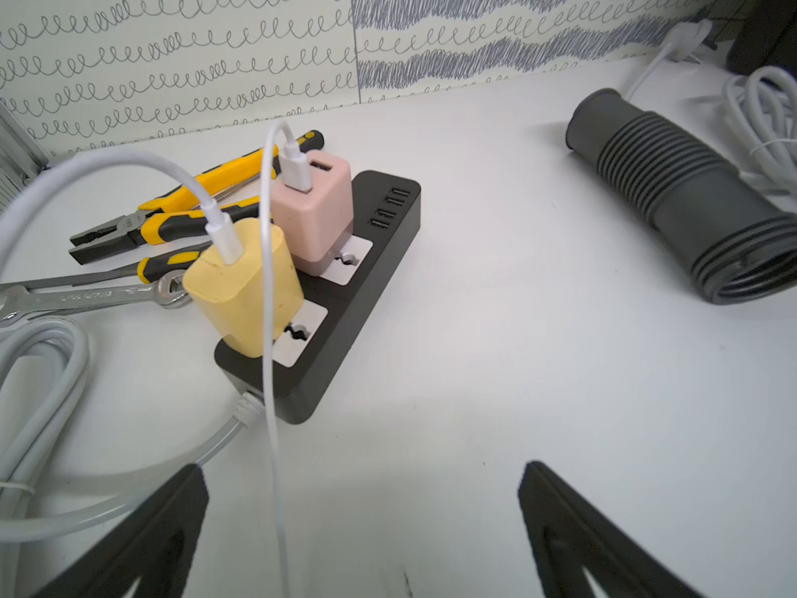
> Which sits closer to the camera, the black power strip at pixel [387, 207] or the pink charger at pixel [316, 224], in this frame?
The pink charger
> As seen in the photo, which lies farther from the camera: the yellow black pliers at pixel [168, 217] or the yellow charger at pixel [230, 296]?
The yellow black pliers
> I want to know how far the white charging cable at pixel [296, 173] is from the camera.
14.4 cm
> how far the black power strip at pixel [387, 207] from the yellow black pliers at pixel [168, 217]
16.4 cm
